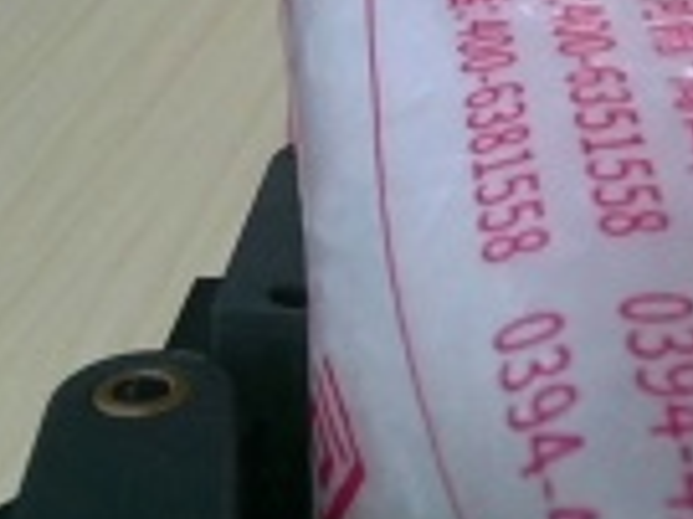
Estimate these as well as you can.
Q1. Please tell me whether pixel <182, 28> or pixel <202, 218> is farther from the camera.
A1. I'd go with pixel <182, 28>.

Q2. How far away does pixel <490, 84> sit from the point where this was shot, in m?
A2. 0.086 metres from the camera.

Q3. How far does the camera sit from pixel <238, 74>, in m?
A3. Close to 0.337 metres.

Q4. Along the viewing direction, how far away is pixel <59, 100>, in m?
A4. It's about 0.393 metres away.

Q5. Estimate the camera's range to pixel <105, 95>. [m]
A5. Estimated at 0.376 metres.

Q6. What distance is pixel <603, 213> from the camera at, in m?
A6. 0.075 metres or so.

